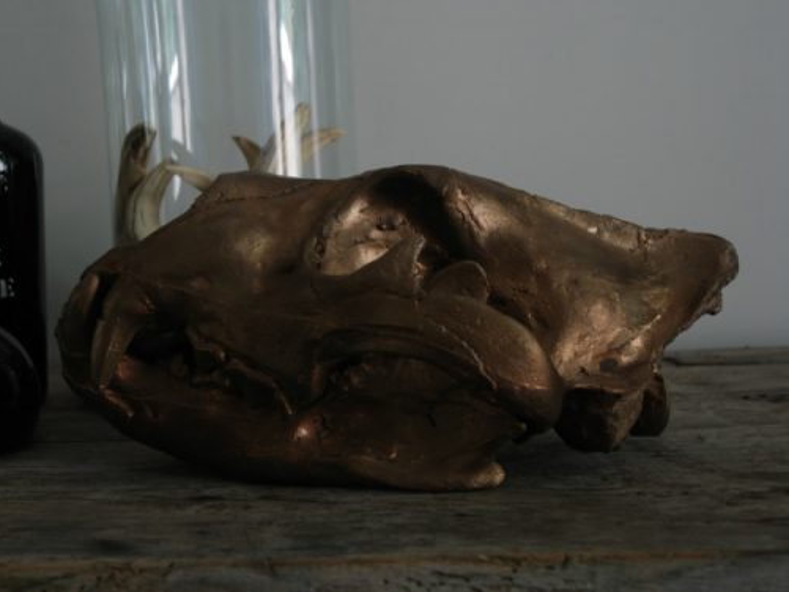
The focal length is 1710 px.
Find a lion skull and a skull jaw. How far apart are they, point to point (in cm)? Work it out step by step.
Lion skull: pixel (385, 328), depth ≈ 94.1 cm
Skull jaw: pixel (323, 427), depth ≈ 98.6 cm
Gap across the image ≈ 6.7 cm
Depth gap = 98.6 − 94.1 = 4.5 cm
Total distance = √(gap across the image² + depth gap²) = √(6.7² + 4.5²) = 8.1 cm
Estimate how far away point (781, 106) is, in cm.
154.4
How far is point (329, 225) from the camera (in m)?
1.006
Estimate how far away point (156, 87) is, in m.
1.300
